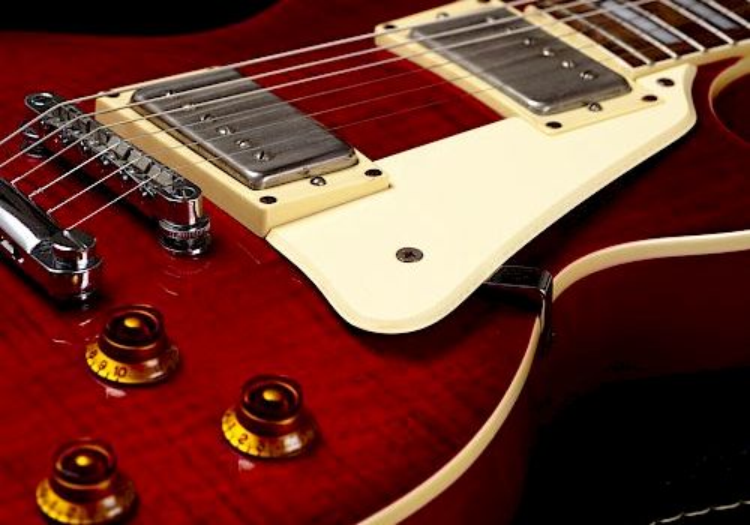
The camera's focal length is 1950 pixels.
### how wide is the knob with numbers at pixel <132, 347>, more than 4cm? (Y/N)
N

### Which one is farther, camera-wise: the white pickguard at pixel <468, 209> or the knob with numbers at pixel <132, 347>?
the white pickguard

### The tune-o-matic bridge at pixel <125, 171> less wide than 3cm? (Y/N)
Y

